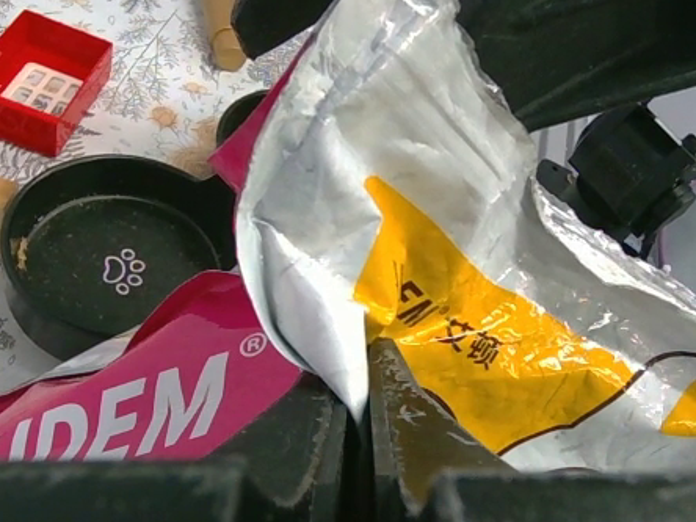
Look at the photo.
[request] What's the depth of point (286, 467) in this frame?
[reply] Around 7.7 centimeters
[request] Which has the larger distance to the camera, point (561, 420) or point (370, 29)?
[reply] Point (561, 420)
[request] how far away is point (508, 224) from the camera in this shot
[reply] Around 15.5 centimeters
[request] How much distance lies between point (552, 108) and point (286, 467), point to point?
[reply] Around 9.0 centimeters
